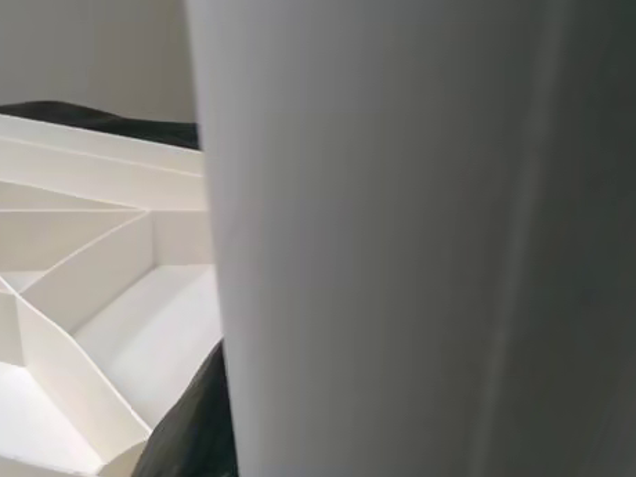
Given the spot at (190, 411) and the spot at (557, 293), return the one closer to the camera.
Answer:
the spot at (557, 293)
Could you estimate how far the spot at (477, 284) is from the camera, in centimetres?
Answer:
4.9 cm
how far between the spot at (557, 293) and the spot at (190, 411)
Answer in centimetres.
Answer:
4.7 cm
